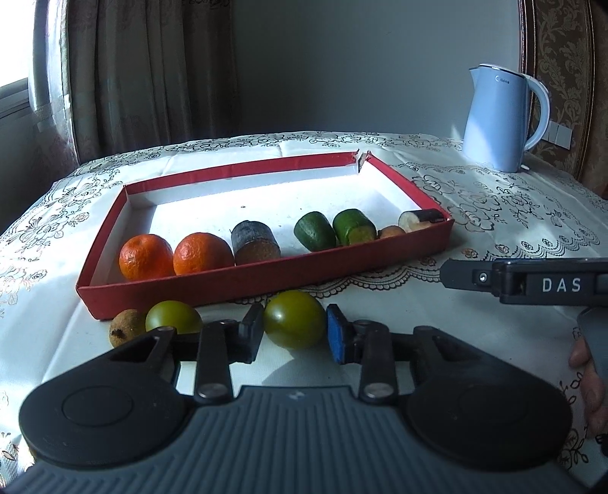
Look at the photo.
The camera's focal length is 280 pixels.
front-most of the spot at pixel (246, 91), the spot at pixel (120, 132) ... The spot at pixel (120, 132)
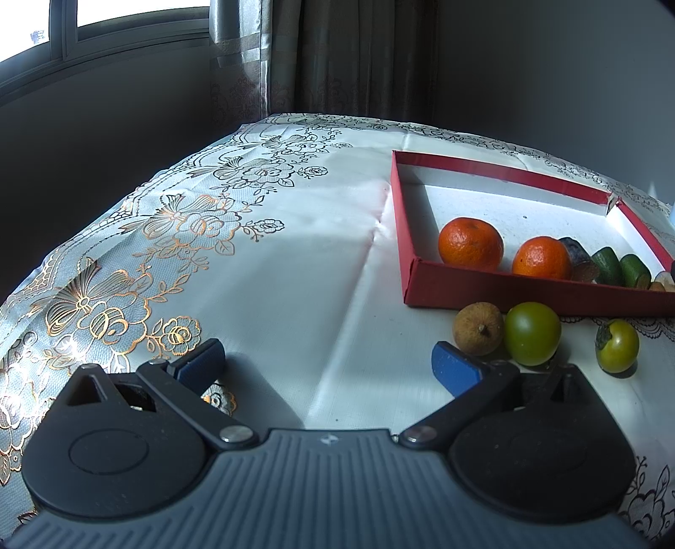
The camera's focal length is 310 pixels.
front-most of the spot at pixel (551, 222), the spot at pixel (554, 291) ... The spot at pixel (554, 291)
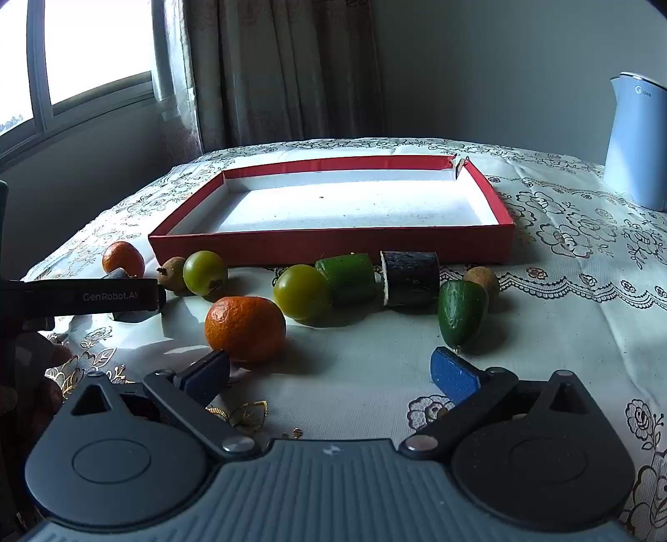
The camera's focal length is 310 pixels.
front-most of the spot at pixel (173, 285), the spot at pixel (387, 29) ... The spot at pixel (173, 285)
